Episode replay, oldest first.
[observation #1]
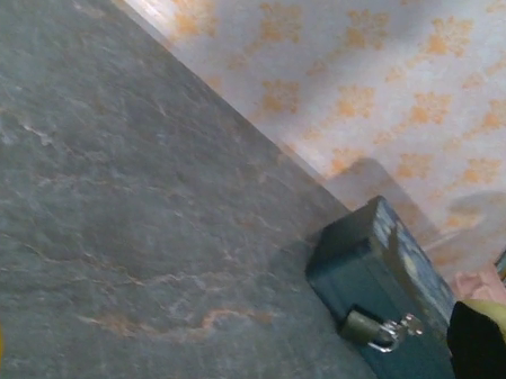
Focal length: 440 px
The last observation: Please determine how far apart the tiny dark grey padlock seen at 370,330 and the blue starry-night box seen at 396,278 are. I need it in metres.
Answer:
0.056 m
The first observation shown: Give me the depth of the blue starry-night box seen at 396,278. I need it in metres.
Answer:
0.408 m
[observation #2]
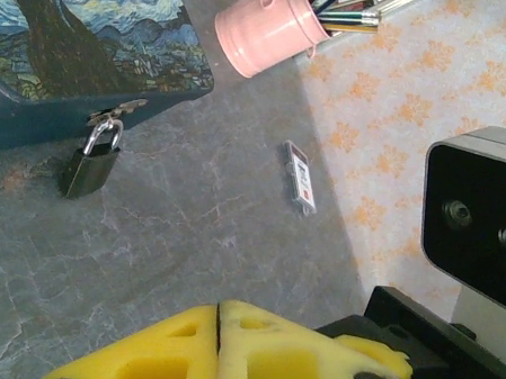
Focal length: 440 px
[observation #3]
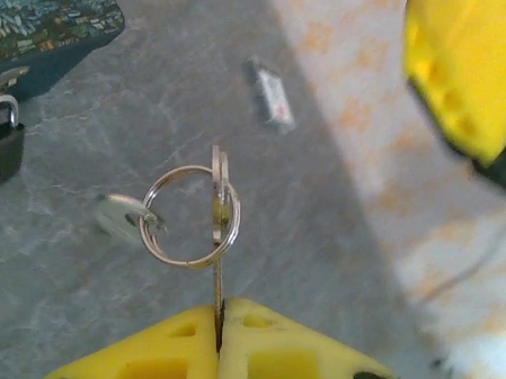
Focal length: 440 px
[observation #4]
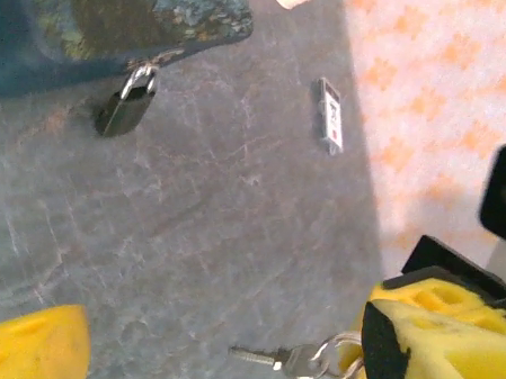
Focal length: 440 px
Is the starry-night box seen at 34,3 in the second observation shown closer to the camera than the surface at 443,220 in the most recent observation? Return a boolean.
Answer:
true
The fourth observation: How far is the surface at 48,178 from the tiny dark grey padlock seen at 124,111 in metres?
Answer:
0.056 m
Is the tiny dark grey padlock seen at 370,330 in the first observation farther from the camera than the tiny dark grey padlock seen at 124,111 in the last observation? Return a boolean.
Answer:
true
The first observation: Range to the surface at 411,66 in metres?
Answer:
0.521 m
